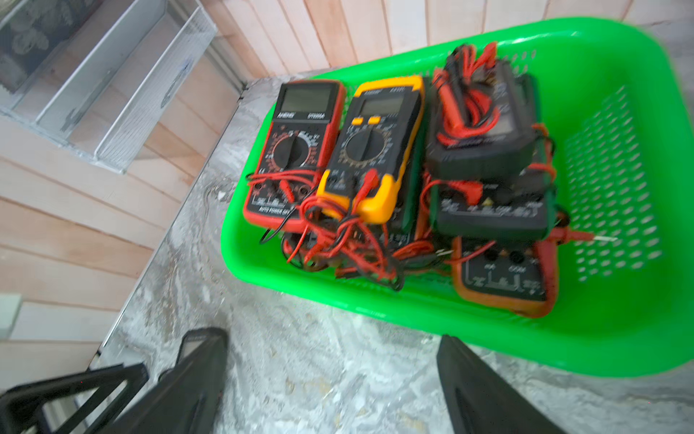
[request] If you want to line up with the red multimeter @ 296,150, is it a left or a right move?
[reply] Left
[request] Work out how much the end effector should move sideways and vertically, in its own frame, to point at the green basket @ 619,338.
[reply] Right by 15.5 cm / down by 2.7 cm
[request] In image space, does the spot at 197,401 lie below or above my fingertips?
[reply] Below
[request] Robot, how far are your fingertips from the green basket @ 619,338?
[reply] 15.9 cm
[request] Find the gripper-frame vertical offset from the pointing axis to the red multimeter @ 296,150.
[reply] Up by 2.4 cm
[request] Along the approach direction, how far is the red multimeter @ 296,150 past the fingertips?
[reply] 21.9 cm
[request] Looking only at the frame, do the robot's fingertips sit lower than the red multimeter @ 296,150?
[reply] Yes
